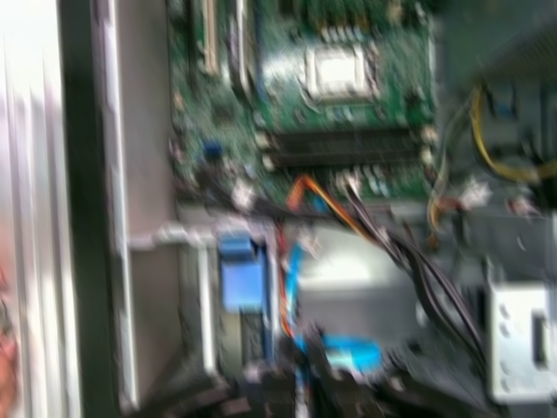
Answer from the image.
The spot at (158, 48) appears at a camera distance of 300 mm.
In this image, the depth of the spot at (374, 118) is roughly 322 mm.
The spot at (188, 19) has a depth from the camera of 320 mm.
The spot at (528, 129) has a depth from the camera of 327 mm.
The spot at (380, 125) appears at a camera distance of 317 mm.
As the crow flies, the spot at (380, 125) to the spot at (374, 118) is 10 mm.
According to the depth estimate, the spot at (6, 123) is 350 mm from the camera.
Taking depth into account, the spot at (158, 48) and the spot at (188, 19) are 48 mm apart.
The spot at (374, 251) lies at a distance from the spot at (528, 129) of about 188 mm.
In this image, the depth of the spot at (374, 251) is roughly 344 mm.
